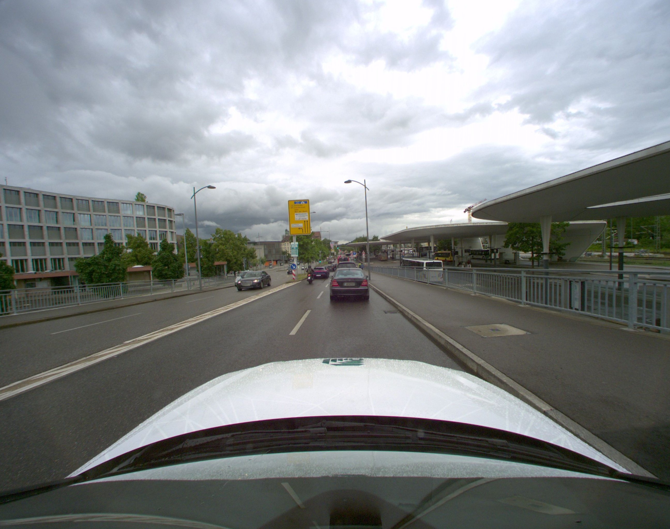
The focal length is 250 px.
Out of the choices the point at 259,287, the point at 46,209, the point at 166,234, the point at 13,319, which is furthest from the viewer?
the point at 166,234

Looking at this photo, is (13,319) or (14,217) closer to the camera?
(13,319)

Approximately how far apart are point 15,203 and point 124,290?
68.1 meters

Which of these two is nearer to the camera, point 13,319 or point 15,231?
point 13,319

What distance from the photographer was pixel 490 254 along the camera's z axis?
69535 mm

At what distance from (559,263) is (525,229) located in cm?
2430

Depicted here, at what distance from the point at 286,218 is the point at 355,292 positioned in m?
18.9

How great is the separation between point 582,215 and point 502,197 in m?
13.5

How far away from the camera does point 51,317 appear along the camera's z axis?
9689mm

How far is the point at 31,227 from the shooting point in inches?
2173

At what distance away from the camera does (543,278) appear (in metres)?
6.06

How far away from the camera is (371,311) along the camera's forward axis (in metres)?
8.10

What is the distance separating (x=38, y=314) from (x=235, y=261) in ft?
157

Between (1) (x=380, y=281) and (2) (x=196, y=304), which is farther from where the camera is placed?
(1) (x=380, y=281)

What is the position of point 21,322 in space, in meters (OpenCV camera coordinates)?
(-10.94, 2.02, 8.63)

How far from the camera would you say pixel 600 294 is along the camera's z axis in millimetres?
21696

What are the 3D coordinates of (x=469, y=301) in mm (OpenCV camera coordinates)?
(4097, 1198, 7902)

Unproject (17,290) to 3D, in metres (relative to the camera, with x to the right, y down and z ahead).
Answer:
(-13.21, 1.10, 10.27)

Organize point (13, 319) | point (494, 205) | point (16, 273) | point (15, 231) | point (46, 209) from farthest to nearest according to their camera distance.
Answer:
point (46, 209), point (15, 231), point (494, 205), point (16, 273), point (13, 319)

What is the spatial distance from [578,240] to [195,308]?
214 feet

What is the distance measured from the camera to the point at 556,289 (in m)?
5.72

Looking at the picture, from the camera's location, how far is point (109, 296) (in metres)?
14.5

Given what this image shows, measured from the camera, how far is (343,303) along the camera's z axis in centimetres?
981
